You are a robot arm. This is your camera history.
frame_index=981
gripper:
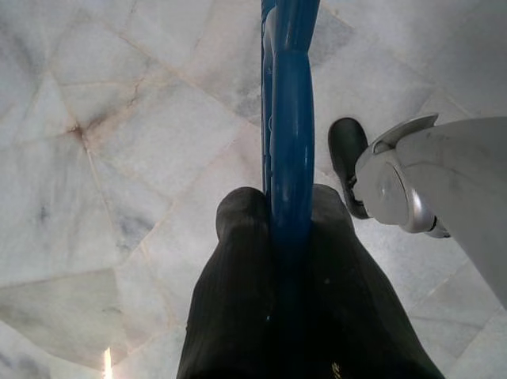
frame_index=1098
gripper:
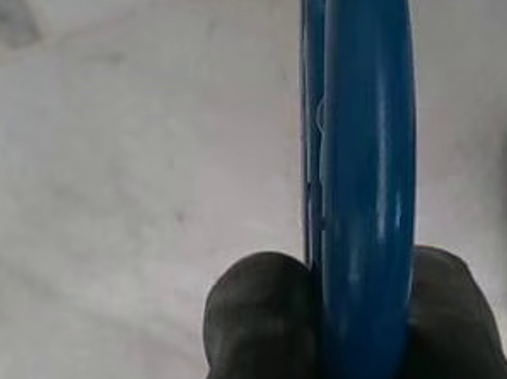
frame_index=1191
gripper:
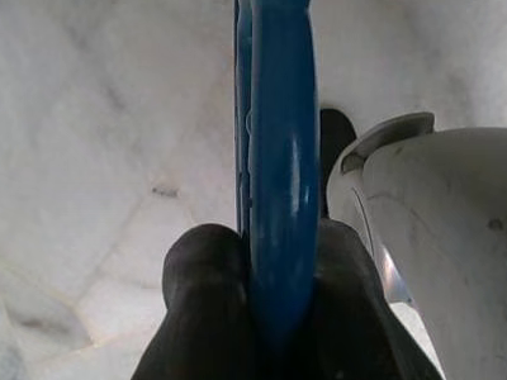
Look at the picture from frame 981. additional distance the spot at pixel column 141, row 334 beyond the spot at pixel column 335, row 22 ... 6.4 inches
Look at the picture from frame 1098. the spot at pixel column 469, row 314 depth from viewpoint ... 2.8 inches
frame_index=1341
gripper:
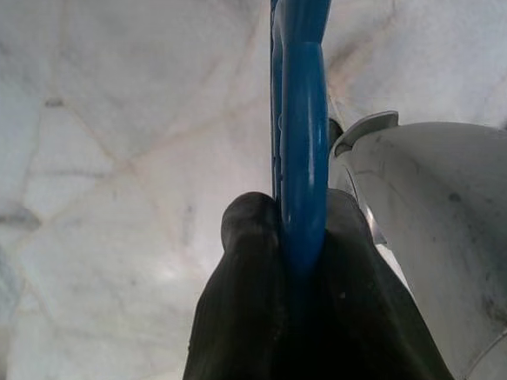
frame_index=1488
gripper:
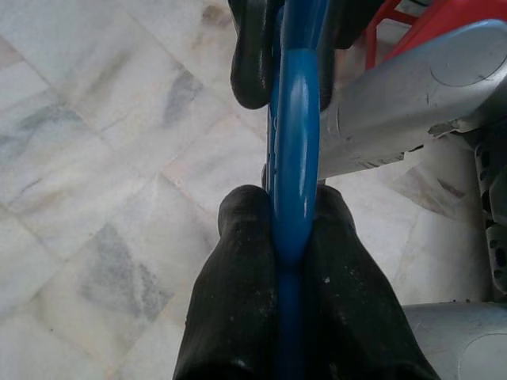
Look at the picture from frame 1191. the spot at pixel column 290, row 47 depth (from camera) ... 2.6 inches
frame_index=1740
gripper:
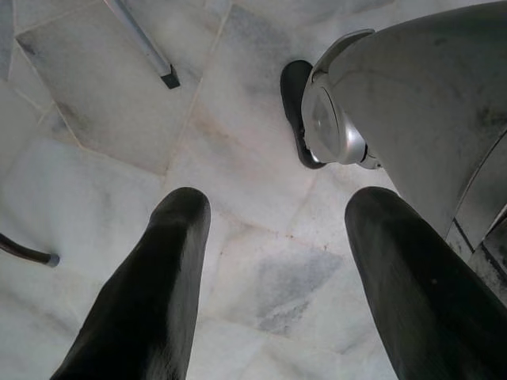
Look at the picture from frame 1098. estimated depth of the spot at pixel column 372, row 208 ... 2.6 inches
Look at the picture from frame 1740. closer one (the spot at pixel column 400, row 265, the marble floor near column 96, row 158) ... the spot at pixel column 400, row 265
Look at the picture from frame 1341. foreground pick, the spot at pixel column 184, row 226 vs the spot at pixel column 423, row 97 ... the spot at pixel column 423, row 97
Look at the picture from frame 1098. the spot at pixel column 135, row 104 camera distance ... 25.5 inches
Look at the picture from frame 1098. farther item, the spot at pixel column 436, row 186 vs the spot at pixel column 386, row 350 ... the spot at pixel column 436, row 186
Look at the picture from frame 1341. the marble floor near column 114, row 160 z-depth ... 24.7 inches
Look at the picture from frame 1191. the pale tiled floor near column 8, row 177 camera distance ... 25.0 inches
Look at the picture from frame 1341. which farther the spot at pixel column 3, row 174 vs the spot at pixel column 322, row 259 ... the spot at pixel column 3, row 174
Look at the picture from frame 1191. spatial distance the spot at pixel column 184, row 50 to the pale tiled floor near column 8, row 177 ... 10.9 inches
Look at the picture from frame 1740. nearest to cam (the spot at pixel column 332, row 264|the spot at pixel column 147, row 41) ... the spot at pixel column 147, row 41
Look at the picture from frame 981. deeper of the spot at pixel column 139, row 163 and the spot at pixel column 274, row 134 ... the spot at pixel column 139, row 163
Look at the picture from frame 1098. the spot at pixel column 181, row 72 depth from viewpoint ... 25.0 inches
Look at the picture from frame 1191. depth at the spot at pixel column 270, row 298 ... 2.6 inches
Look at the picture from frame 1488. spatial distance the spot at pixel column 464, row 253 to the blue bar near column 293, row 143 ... 43.6 inches
